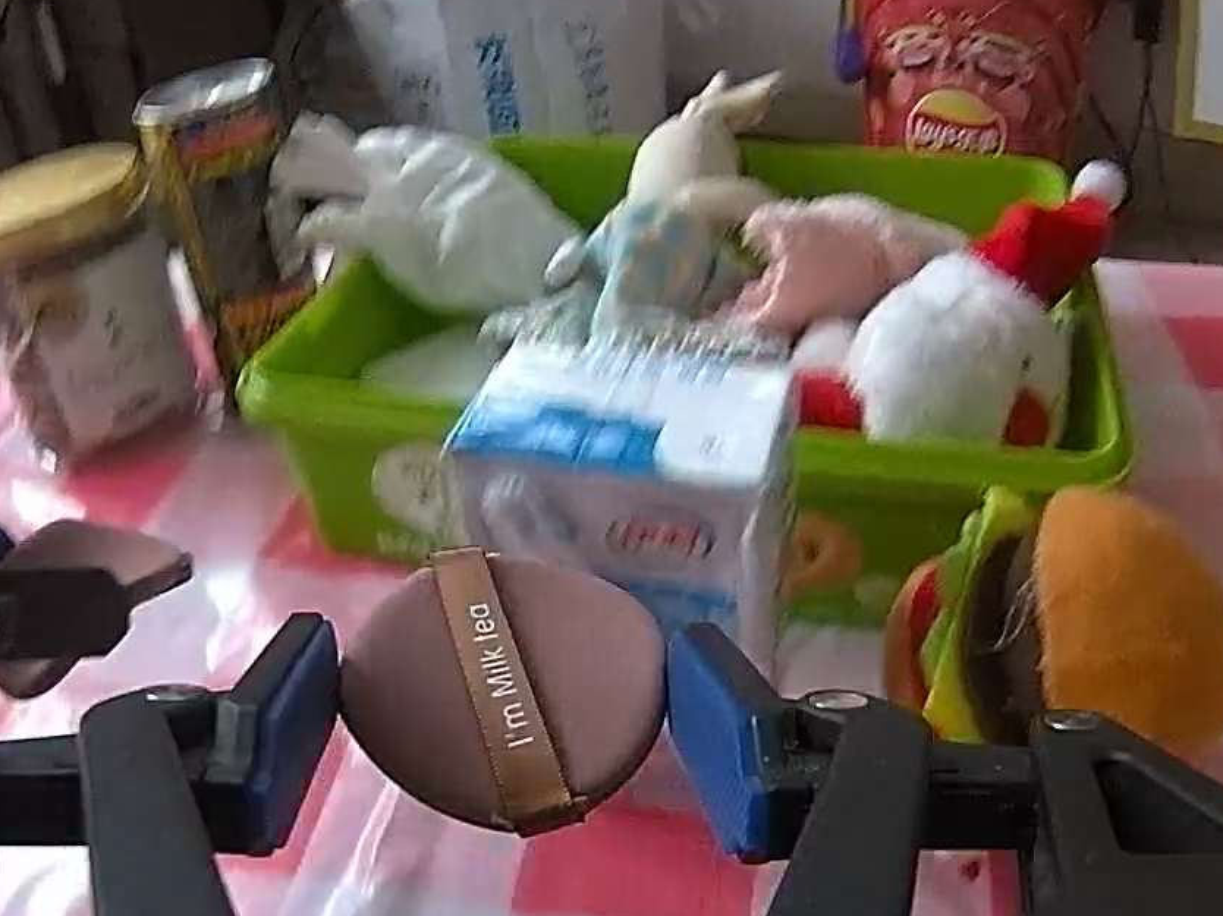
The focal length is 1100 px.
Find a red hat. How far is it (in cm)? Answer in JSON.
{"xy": [1046, 249], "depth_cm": 27.8}
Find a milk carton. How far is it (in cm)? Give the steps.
Location: (638, 468)
Endpoints: (451, 477), (790, 519)
Size in the image = √((790 - 451)² + (519 - 477)²) = 342 px
True size ≈ 6.5 cm
Distance from the camera = focal length × true size / size in the image = 1100 × 6.5 / 342 = 20.9 cm
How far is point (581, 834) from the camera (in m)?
0.245
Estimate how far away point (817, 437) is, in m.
0.254
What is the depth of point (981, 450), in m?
0.239
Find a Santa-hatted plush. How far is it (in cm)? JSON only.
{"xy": [965, 355], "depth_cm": 25.5}
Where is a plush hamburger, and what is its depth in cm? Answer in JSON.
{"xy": [1078, 600], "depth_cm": 18.8}
